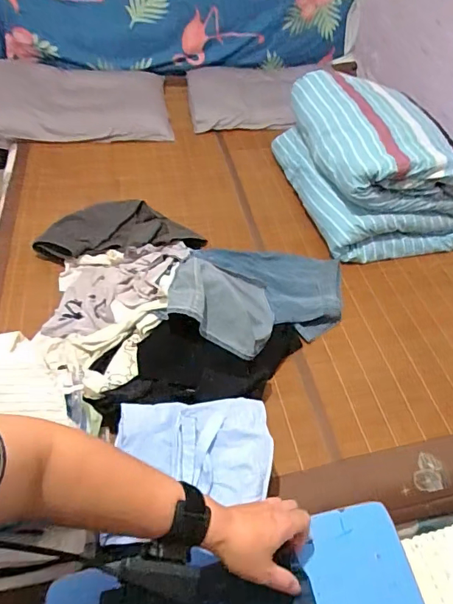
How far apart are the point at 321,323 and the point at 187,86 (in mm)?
1331

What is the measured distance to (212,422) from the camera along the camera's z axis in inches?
33.42

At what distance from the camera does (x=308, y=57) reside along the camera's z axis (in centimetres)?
216.7

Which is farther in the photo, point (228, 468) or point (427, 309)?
point (427, 309)

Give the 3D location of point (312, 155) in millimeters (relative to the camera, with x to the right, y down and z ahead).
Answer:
(278, -476, 1418)

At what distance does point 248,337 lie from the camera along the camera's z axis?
1.088 metres

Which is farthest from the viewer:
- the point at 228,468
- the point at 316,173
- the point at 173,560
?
the point at 316,173

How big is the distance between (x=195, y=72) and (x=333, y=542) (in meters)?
2.011

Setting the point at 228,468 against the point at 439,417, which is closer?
the point at 228,468

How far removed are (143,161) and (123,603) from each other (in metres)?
1.540

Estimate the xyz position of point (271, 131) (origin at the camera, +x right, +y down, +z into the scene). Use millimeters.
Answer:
(195, -729, 1876)

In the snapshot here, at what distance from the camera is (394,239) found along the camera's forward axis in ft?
4.376

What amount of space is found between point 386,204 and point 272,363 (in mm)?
580

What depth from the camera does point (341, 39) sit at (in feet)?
7.038

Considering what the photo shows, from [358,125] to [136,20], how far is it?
47.17 inches

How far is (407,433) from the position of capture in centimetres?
99.2

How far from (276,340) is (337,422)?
0.245m

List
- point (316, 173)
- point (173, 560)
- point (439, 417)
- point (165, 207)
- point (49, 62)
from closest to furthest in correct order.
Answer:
point (173, 560) < point (439, 417) < point (316, 173) < point (165, 207) < point (49, 62)

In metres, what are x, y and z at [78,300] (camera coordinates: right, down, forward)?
(-0.383, -0.006, 1.209)

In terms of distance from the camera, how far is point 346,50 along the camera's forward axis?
2.135m

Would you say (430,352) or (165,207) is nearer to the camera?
(430,352)

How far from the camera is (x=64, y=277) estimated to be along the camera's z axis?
129.3 centimetres

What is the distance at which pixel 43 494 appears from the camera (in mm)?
357
